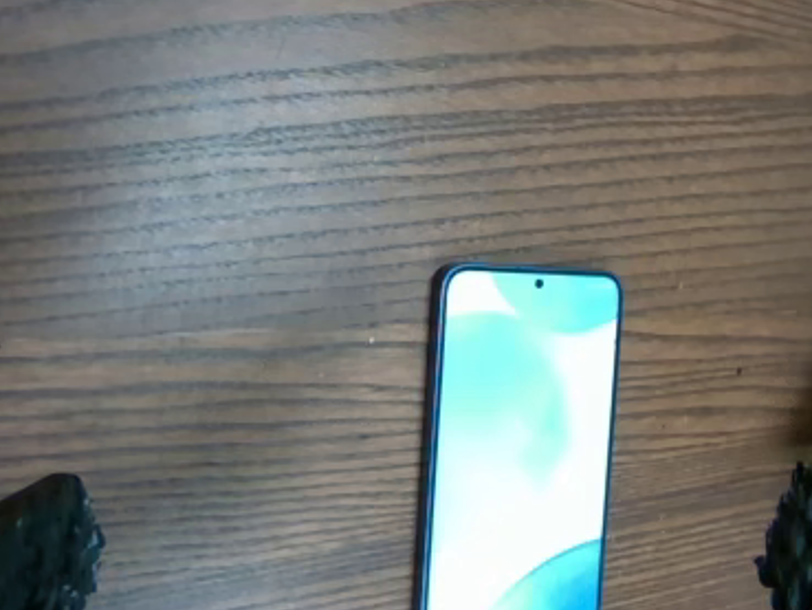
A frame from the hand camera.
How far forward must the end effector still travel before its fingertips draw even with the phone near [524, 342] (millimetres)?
143
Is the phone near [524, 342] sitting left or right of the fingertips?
right
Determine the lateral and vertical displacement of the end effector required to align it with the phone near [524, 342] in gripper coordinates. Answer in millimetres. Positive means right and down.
(28, 62)
